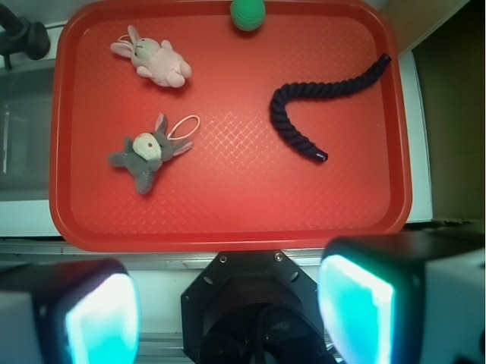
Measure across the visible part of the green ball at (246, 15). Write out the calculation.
True span ≈ 3.9 cm
Edge pixels: (231, 15), (265, 15)
Span in the image = 265 − 231 = 34 px
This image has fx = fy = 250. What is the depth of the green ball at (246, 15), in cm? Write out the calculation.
Distance = focal length × true span ÷ span in the image = 250 × 3.9 ÷ 34 = 28.7 cm
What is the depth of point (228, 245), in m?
0.277
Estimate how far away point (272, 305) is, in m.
0.200
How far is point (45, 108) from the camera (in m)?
0.294
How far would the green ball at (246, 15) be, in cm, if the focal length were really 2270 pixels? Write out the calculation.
Distance = focal length × true span ÷ span in the image = 2270 × 3.9 ÷ 34 = 260.4 cm
